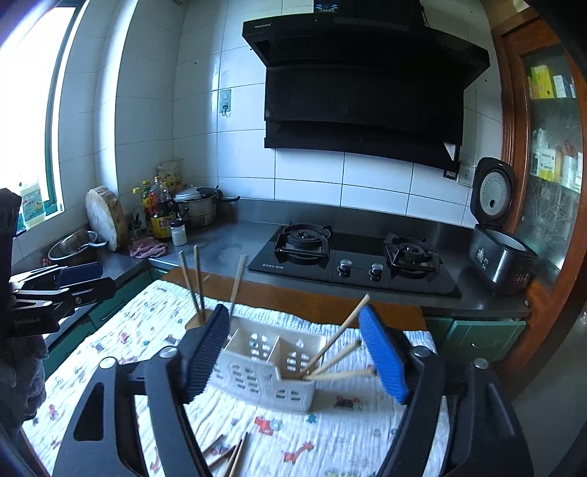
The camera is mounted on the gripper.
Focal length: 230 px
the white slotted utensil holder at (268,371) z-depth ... 0.249 m
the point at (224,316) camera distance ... 0.111 m
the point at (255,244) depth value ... 0.924 m
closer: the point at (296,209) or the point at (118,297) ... the point at (118,297)
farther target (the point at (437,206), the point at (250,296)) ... the point at (437,206)
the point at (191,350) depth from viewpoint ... 0.075 m
